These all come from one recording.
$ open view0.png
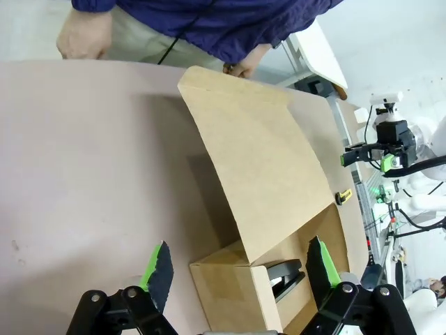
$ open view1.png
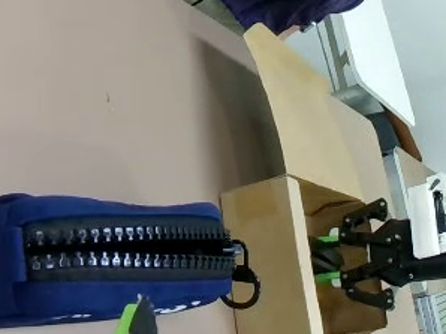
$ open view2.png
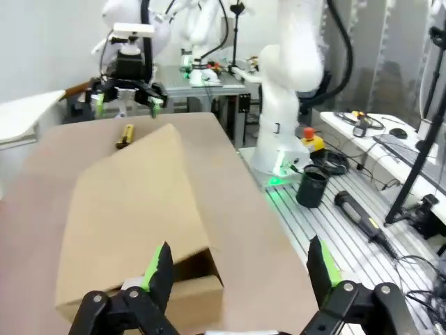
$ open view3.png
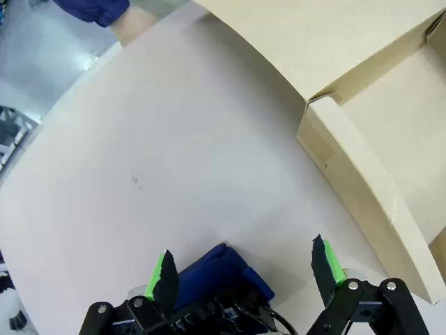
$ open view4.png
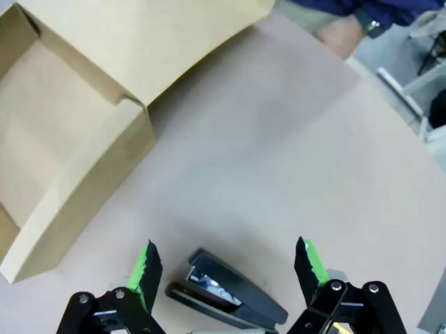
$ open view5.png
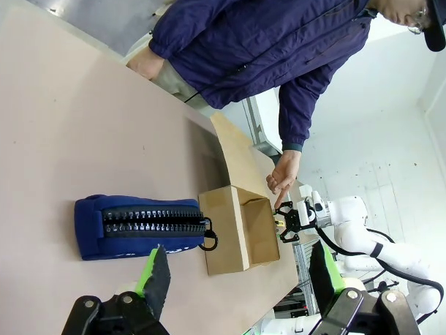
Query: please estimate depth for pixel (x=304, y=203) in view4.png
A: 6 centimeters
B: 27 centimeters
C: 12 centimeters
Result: B
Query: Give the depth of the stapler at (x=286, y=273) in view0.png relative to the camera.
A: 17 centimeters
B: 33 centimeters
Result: B
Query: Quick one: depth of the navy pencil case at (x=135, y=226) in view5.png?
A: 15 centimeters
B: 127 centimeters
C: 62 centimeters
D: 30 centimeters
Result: D
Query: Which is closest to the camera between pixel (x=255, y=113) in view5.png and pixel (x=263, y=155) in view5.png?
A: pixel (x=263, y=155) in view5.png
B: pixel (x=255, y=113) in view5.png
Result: A
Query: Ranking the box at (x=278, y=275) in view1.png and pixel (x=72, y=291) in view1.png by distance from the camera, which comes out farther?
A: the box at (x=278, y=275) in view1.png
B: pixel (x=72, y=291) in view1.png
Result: A
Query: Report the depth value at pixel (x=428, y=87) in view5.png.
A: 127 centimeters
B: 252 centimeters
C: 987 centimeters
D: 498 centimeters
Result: B
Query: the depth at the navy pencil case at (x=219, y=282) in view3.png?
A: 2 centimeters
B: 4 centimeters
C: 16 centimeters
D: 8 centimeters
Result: C
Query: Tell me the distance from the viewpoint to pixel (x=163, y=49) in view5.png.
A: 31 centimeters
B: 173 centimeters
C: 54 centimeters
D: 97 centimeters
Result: C
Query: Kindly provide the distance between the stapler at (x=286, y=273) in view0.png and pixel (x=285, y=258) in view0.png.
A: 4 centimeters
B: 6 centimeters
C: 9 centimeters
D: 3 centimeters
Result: B
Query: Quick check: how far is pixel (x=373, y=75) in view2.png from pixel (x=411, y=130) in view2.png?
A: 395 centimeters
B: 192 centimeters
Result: B
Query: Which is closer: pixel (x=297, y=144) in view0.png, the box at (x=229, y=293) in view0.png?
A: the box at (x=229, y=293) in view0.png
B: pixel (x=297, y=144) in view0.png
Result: A
